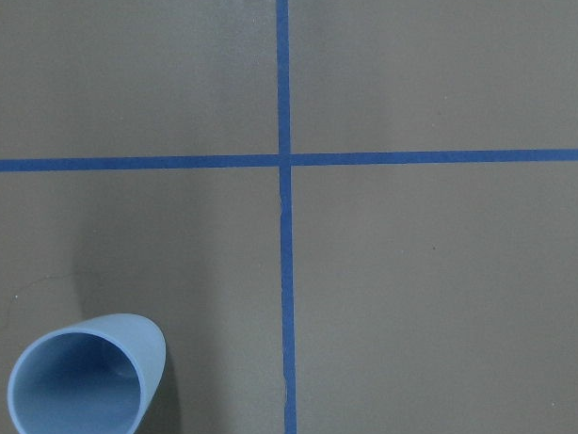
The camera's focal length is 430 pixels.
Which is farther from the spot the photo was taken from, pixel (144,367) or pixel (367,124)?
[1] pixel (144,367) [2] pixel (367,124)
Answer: 2
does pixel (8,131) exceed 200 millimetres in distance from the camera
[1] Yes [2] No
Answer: 1
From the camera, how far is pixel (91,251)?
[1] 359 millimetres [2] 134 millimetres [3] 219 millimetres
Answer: 1
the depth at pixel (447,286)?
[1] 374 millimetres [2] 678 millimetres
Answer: 1
